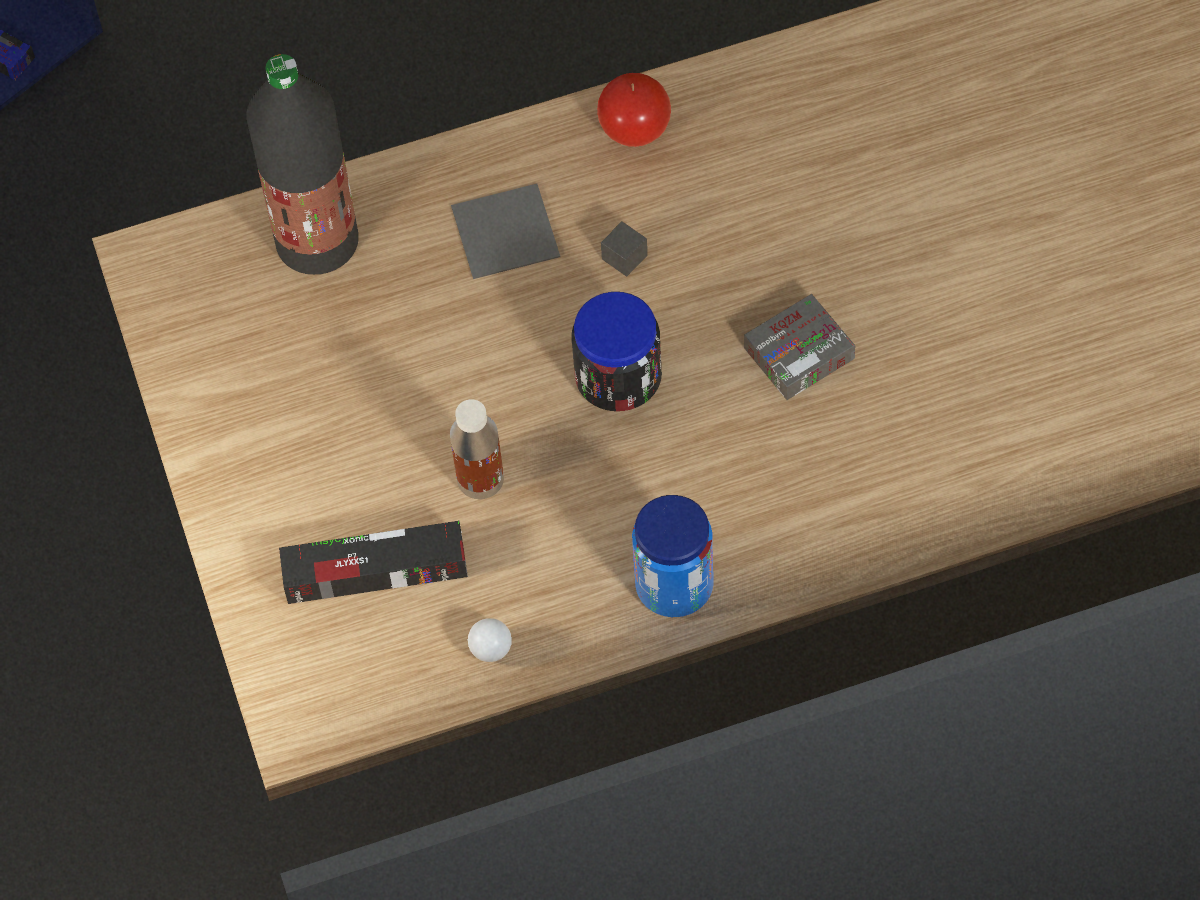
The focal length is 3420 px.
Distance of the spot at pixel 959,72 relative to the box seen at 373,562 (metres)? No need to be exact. 0.9 m
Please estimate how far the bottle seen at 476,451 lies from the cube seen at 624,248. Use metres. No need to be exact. 0.3 m
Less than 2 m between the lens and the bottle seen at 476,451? no
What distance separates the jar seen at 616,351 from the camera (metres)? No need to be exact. 3.4 m
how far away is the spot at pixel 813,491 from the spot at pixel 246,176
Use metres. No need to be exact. 1.3 m
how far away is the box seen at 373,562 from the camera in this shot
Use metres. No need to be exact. 3.4 m
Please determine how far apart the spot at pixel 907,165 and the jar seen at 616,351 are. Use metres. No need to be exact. 0.4 m
